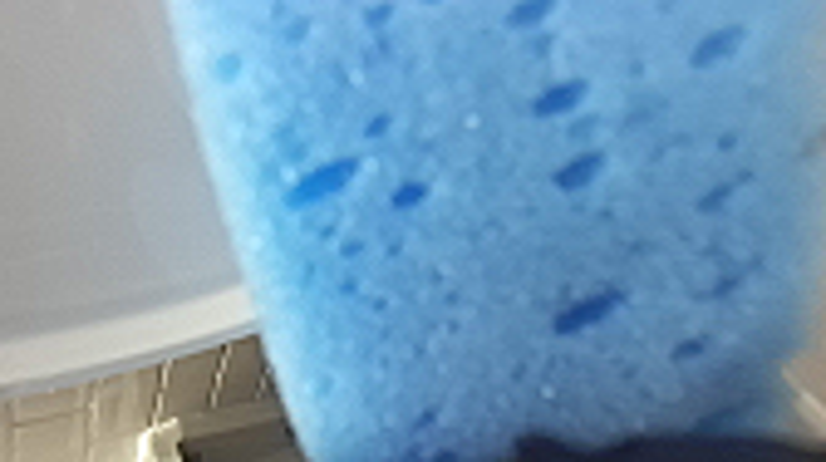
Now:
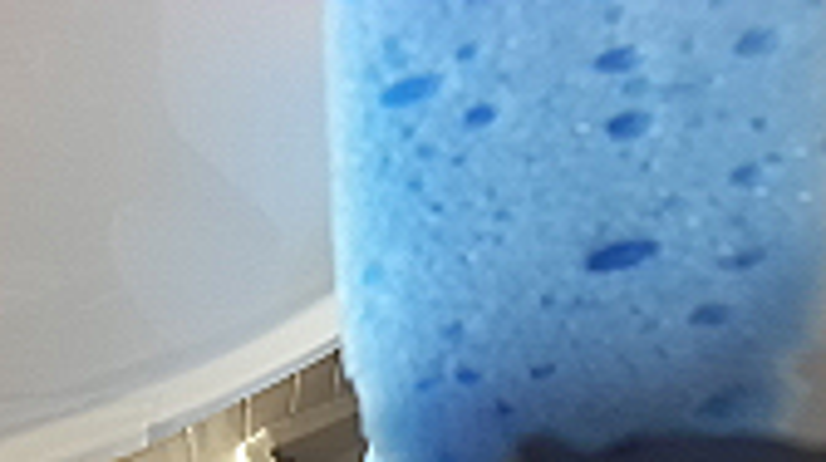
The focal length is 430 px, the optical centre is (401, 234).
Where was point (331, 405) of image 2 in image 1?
[253, 406]
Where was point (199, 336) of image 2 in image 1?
[65, 303]
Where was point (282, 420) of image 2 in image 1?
[198, 413]
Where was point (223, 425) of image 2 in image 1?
[136, 404]
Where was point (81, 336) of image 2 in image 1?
out of view
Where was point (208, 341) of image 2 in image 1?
[76, 310]
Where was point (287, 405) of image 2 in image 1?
[208, 399]
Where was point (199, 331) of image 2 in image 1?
[66, 298]
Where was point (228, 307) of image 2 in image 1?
[107, 278]
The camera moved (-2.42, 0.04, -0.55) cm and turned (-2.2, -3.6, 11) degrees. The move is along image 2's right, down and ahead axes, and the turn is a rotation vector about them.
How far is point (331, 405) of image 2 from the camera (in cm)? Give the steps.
Same point in image 1: (253, 406)
Lens distortion: small
Without the rotation = (253, 406) rotated by (2.2, 3.6, -11) degrees = (317, 406)
Disparity in x = 317 - 331 = -14 px
Pixels from centre = 317 - 401 = -84 px
Depth = (focal length × move right - pixels from centre × move ahead) / disparity = (430 × (-2.42) - (-84) × (-0.55)) / (-14) = (-1040.6 - 46.2) / (-14) = -1086.8 / (-14) = 77.6 cm
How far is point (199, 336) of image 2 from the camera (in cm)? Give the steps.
Same point in image 1: (65, 303)
Lens distortion: small
Without the rotation = (65, 303) rotated by (2.2, 3.6, -11) degrees = (125, 341)
Disparity in x = 125 - 199 = -74 px
Pixels from centre = 125 - 401 = -276 px
Depth = (focal length × move right - pixels from centre × move ahead) / disparity = (430 × (-2.42) - (-276) × (-0.55)) / (-74) = (-1040.6 - 151.8) / (-74) = -1192.4 / (-74) = 16.1 cm
